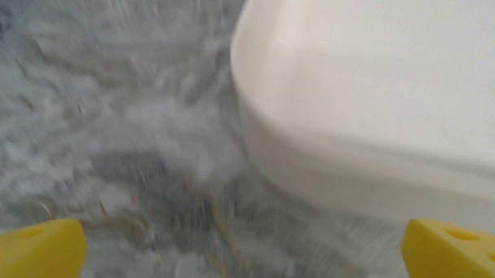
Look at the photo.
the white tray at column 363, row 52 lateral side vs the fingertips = right
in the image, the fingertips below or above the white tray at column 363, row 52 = below
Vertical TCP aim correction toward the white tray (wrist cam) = up
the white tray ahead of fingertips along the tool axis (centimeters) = 17.0
